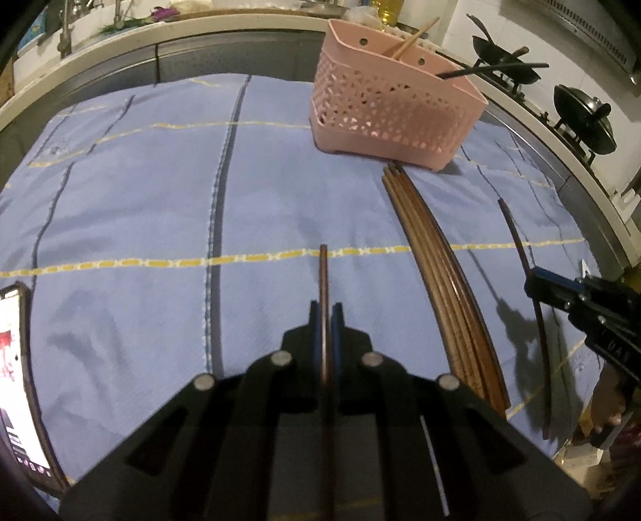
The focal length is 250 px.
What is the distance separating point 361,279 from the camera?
15.2 centimetres

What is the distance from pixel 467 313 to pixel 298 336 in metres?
0.130

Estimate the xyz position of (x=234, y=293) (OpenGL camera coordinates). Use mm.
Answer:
(-49, -22, -127)

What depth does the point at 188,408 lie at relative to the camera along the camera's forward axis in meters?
0.052

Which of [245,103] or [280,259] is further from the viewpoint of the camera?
[245,103]

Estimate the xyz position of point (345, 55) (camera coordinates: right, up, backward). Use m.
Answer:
(0.015, 0.145, -0.138)

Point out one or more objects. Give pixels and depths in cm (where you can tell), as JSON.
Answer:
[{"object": "phone", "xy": [12, 361]}, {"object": "lidded pan", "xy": [589, 116]}, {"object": "pink perforated basket", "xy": [393, 116], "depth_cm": 18.7}, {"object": "wok", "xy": [492, 53]}]

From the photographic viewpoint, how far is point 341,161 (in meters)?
0.212

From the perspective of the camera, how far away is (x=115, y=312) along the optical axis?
0.326 ft

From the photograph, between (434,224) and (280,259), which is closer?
(280,259)

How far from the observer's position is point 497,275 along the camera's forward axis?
191mm

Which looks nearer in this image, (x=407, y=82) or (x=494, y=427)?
(x=494, y=427)

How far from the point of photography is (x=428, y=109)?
0.180m

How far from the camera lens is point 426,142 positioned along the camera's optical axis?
0.701 ft

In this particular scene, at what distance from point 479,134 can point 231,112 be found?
18.62 inches

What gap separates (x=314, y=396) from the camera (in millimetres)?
68

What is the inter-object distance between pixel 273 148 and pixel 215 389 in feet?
0.626

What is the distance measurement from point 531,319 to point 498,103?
661mm
